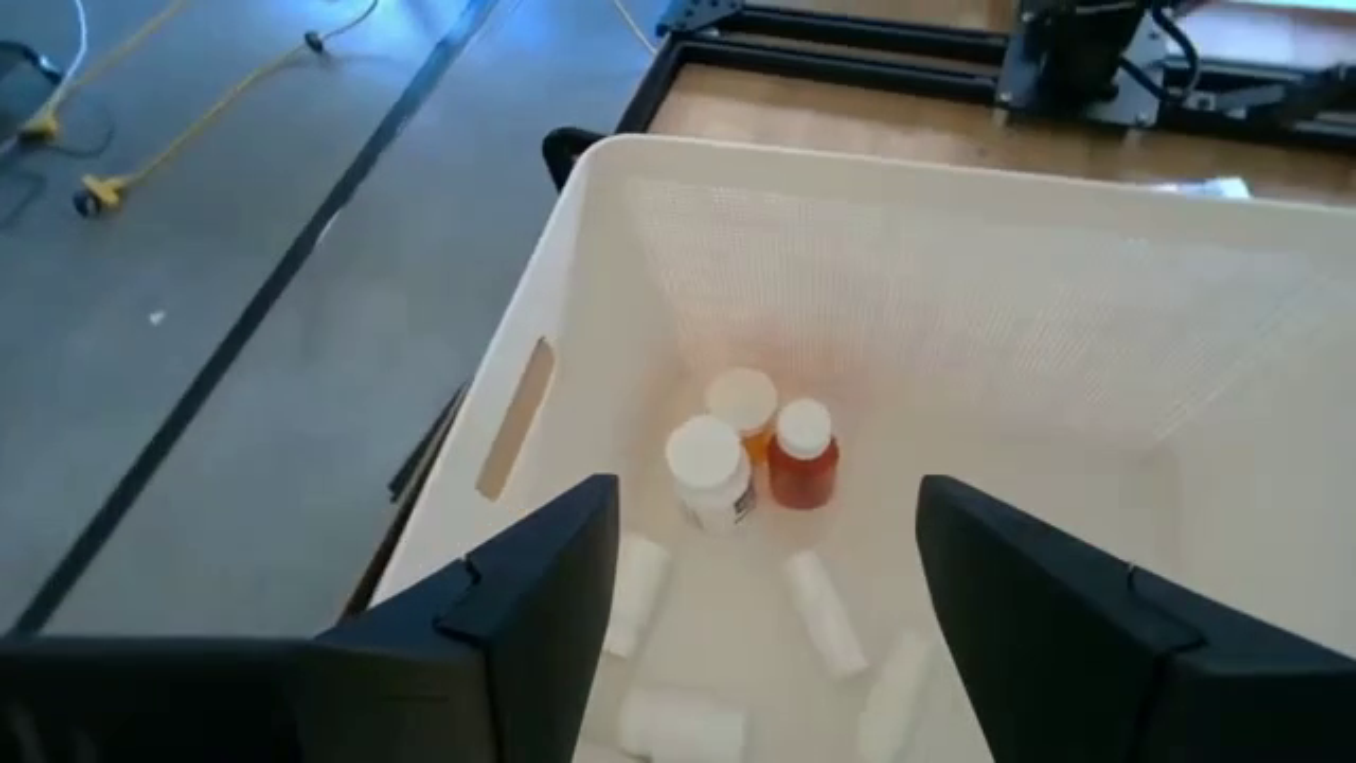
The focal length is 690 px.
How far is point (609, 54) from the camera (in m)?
1.996
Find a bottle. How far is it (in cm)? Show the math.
Location: (801, 452)
Opposite edges: (770, 453), (837, 453)
Size in the image = 837 - 770 = 67 px
Physical size ~ 4.0 cm
Distance from the camera = focal length * physical size / size in the image = 690 * 4.0 / 67 = 41.2 cm
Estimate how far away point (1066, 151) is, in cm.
58.3
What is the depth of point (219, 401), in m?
1.551
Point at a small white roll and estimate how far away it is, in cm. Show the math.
Location: (821, 611)
Opposite edges: (796, 556), (851, 673)
Size in the image = sqrt((851 - 796)**2 + (673 - 556)**2) = 129 px
Physical size ~ 7.5 cm
Distance from the camera = focal length * physical size / size in the image = 690 * 7.5 / 129 = 40.1 cm
